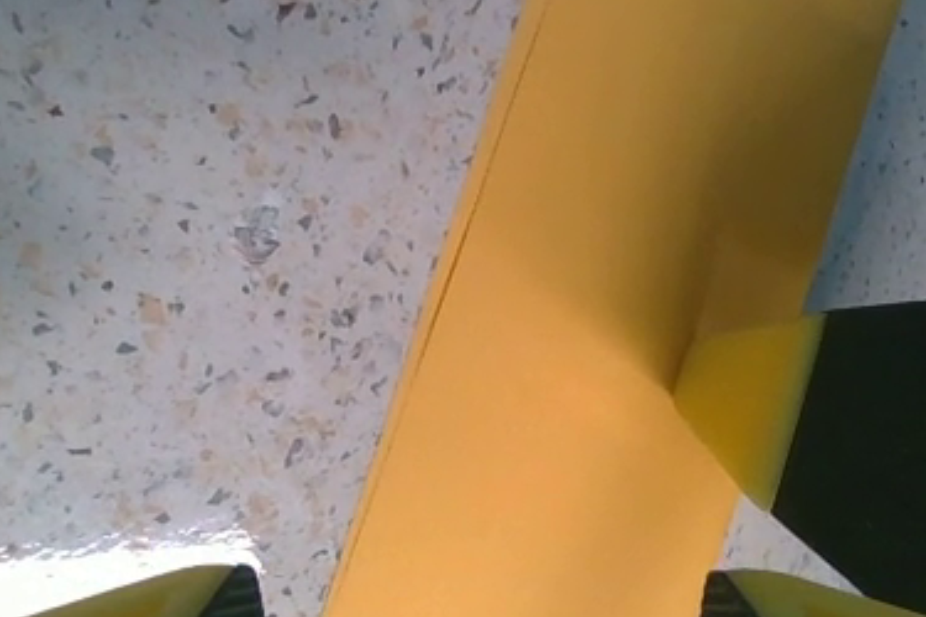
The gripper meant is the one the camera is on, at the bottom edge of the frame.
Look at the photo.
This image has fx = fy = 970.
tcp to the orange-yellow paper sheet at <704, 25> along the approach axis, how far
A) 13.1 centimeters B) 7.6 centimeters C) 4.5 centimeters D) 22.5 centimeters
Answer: A)
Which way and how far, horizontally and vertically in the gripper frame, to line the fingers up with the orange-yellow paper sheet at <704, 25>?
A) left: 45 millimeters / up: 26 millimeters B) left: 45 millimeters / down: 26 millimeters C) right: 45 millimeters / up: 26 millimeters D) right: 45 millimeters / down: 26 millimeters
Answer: C)
